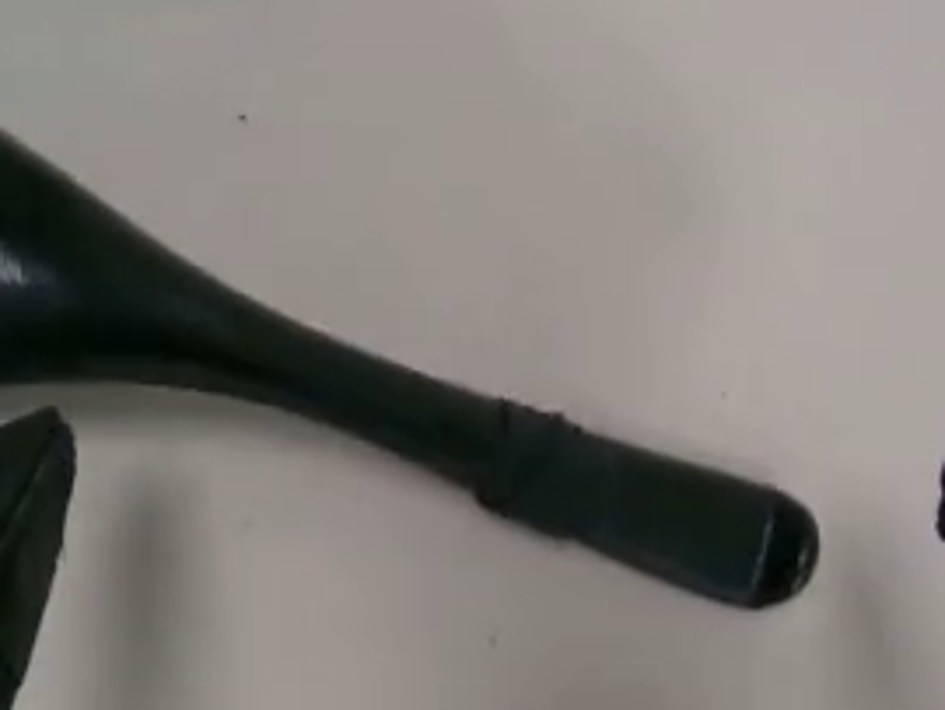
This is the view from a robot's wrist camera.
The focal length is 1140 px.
Which side should I shove the handle @ (708, 529) from, right or left, so it slides out of the frame across the closer side edge?
left
Hooking the handle @ (708, 529) and towing it rightward across the picture would take it which way, toward the centre or away from the centre?
away from the centre
